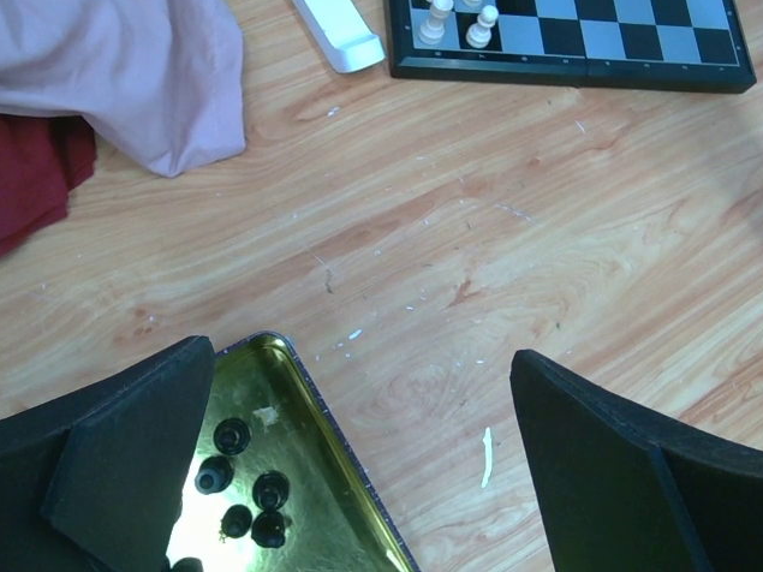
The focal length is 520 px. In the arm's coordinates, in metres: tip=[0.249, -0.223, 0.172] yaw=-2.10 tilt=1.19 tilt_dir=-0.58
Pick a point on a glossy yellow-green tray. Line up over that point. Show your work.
Glossy yellow-green tray: at (344, 540)
Where the gripper would land: (324, 404)
Error right in the picture: about 0.013 m
Error up in the picture: about -0.072 m
Picture right, in the arm's axes = (cos(yaw), sin(yaw)) = (cos(-2.10), sin(-2.10)) = (-0.505, -0.863)
Picture up, in the arm's axes = (-sin(yaw), cos(yaw)) = (0.863, -0.505)
Move = error right * picture right + error up * picture up = 0.013 * (-0.505, -0.863) + (-0.072) * (0.863, -0.505) = (-0.069, 0.025) m
Goal = tip + move = (0.249, -0.223) + (-0.069, 0.025) = (0.180, -0.198) m
Length of the move = sqrt((-0.069)^2 + 0.025^2) = 0.073 m
Already lined up (within 0.02 m)? 0.073 >= 0.02, so no
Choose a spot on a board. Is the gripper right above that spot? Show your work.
Board: at (662, 43)
Where the gripper would land: (324, 404)
Error right in the picture: about 0.241 m
Error up in the picture: about 0.271 m
Picture right, in the arm's axes = (cos(yaw), sin(yaw)) = (cos(-2.10), sin(-2.10)) = (-0.505, -0.863)
Picture up, in the arm's axes = (-sin(yaw), cos(yaw)) = (0.863, -0.505)
Move = error right * picture right + error up * picture up = 0.241 * (-0.505, -0.863) + 0.271 * (0.863, -0.505) = (0.112, -0.345) m
Goal = tip + move = (0.249, -0.223) + (0.112, -0.345) = (0.361, -0.568) m
Length of the move = sqrt(0.112^2 + (-0.345)^2) = 0.363 m
Lined up (within 0.02 m)? 0.363 >= 0.02, so no
